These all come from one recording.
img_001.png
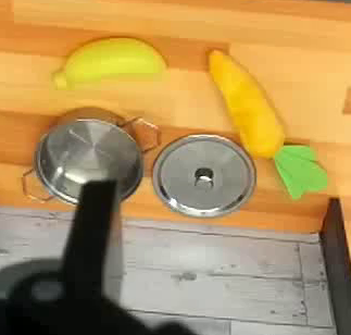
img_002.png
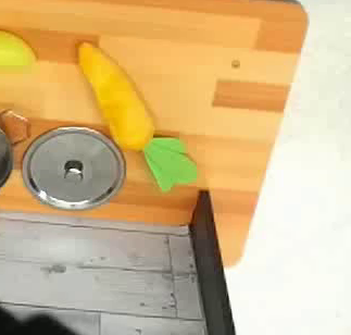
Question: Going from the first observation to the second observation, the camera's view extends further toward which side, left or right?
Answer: right

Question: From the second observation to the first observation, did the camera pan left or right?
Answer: left

